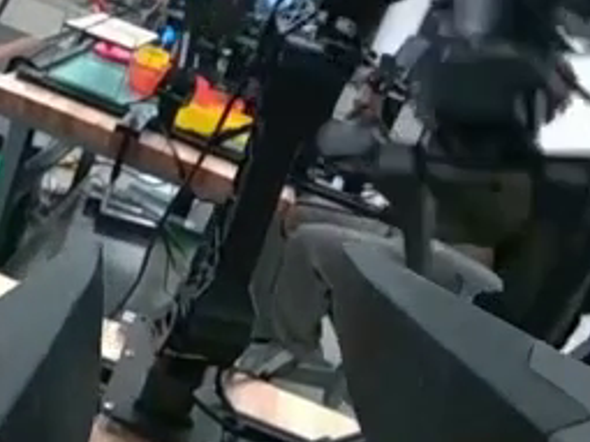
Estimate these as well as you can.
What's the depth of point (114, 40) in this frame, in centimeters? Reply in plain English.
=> The camera sees point (114, 40) at a depth of 217.7 centimeters.
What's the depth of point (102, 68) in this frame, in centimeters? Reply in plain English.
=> The camera sees point (102, 68) at a depth of 214.2 centimeters.
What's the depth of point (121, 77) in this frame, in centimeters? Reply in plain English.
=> The camera sees point (121, 77) at a depth of 211.4 centimeters.
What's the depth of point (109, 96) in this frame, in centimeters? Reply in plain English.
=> The camera sees point (109, 96) at a depth of 191.6 centimeters.
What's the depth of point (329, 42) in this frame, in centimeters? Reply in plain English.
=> The camera sees point (329, 42) at a depth of 63.0 centimeters.
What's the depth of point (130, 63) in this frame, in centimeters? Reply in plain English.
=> The camera sees point (130, 63) at a depth of 208.9 centimeters.
